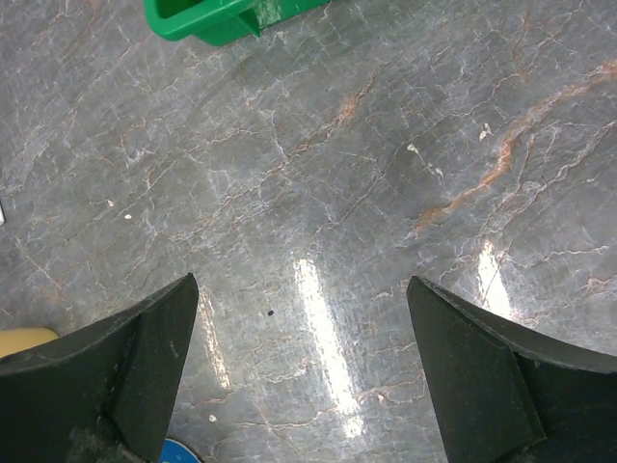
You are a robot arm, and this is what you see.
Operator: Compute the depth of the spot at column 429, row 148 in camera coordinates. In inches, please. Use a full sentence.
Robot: The distance between the camera and the spot at column 429, row 148 comes out to 10 inches.
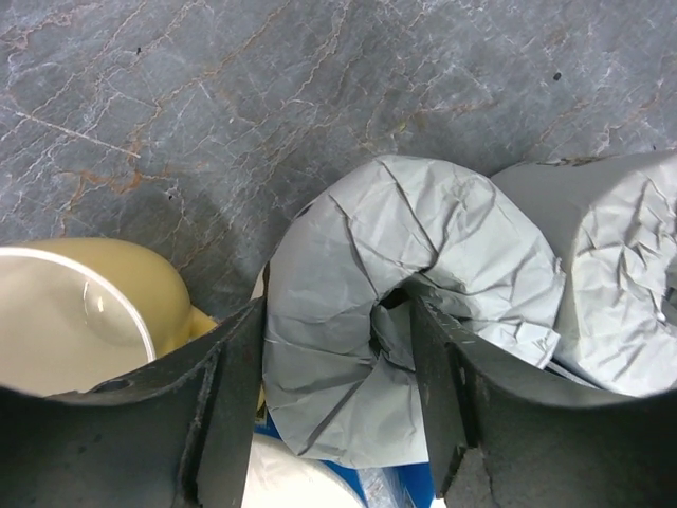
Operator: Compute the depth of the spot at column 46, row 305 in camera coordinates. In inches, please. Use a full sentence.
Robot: The distance between the camera and the spot at column 46, row 305 comes out to 8 inches.
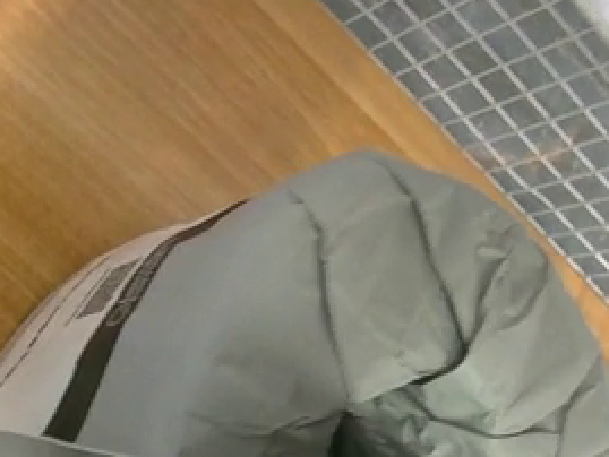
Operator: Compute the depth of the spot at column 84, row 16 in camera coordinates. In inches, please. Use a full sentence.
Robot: The distance between the camera and the spot at column 84, row 16 comes out to 10 inches.
